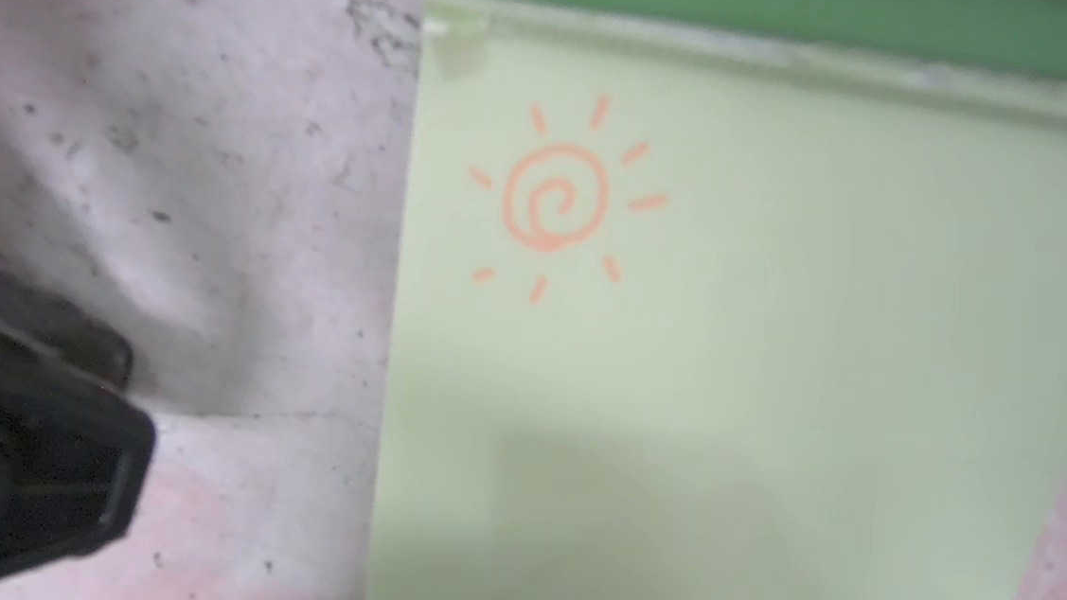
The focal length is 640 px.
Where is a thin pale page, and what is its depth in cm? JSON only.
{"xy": [772, 274], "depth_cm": 7.6}
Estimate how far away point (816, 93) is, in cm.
7.0
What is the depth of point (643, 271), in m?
0.075
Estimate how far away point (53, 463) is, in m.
0.062
